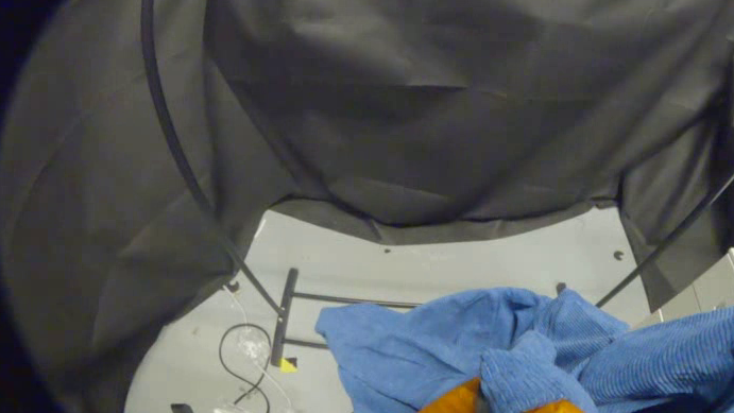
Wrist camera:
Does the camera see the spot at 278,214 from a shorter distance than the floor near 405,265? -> Nope.
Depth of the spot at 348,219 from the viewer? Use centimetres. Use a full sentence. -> The distance from the camera to the spot at 348,219 is 119.3 cm.
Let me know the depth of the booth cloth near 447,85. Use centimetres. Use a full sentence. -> In this image, the depth of the booth cloth near 447,85 is roughly 76.1 cm.
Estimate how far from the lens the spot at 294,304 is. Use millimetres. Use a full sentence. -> The spot at 294,304 has a depth from the camera of 1025 mm.
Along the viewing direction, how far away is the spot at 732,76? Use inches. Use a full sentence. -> Looking through the camera, the spot at 732,76 is about 18.9 in away.
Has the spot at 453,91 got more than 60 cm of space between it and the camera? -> Yep.
